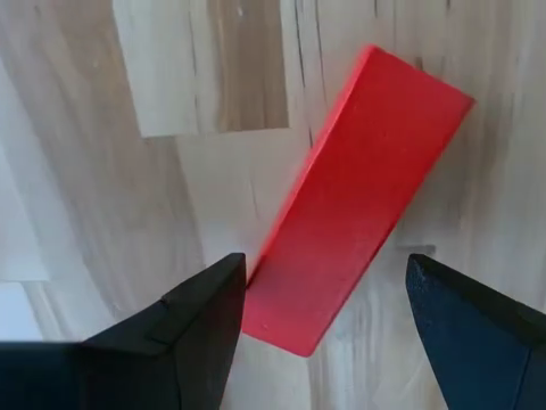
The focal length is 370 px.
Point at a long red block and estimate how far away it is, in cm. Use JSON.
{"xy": [396, 117], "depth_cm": 8.7}
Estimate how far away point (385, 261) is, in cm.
11.5
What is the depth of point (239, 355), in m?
0.133
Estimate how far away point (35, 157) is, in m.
0.108
